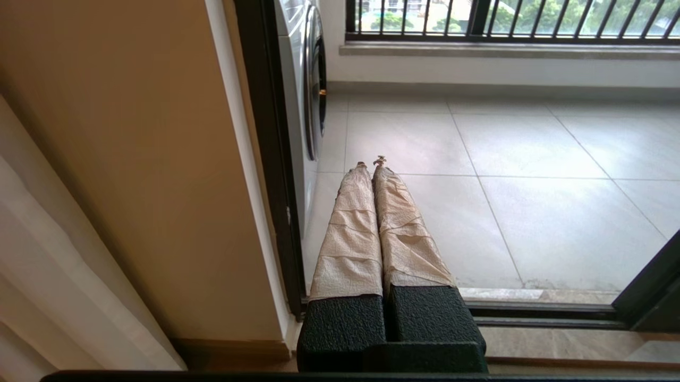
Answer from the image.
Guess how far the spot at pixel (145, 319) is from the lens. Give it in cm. 68.8
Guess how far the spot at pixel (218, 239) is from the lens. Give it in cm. 62.9
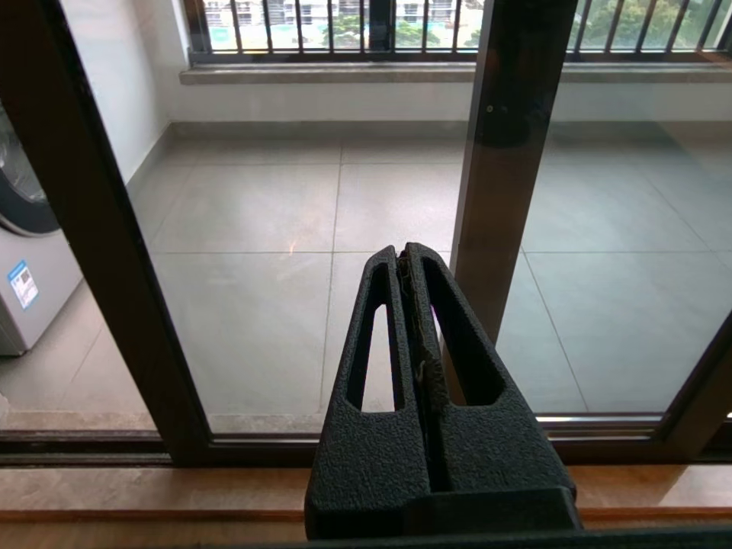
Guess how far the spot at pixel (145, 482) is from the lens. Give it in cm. 91.4
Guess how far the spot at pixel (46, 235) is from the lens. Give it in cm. 116.3
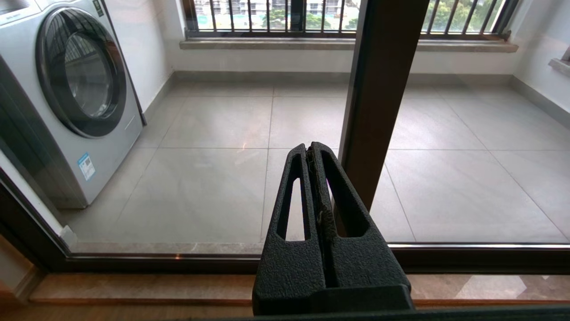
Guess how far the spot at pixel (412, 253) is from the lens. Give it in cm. 84.5
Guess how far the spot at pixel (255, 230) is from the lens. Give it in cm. 116.4
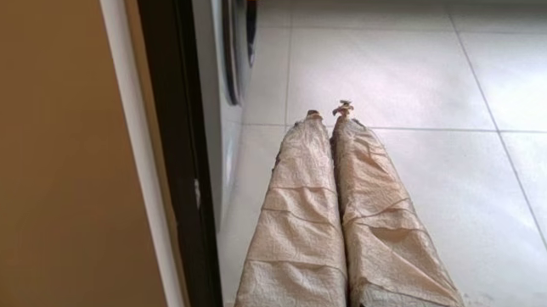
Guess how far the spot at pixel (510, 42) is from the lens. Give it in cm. 185.2
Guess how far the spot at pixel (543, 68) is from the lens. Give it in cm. 175.1
